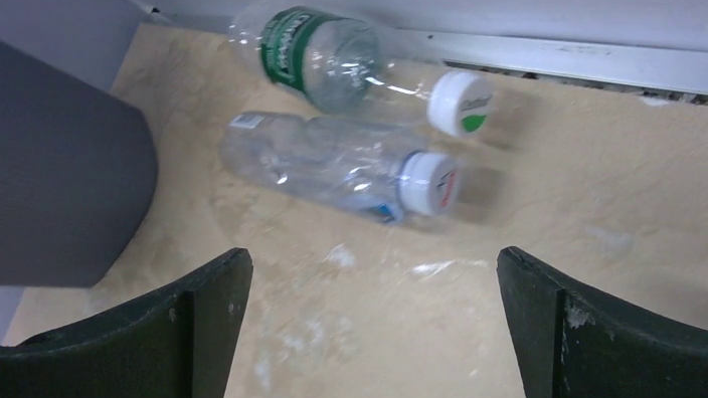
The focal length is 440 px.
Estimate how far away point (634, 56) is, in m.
0.213
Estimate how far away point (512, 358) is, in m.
0.207
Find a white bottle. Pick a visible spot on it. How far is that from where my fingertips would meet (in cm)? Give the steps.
Where the fingertips would meet: pixel (373, 255), depth ≈ 15.0 cm
White bottle: pixel (342, 61), depth ≈ 26.1 cm
Forward = object depth - fingertip depth = 26.1 - 15.0 = 11.1 cm
Right of the fingertips ≈ -2.0 cm
Down from the fingertips ≈ -10.4 cm
Distance = sqrt(forward^2 + right^2 + down^2) = sqrt(11.1^2 + (-2.0)^2 + (-10.4)^2) = 15.3 cm
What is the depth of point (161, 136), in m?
0.493
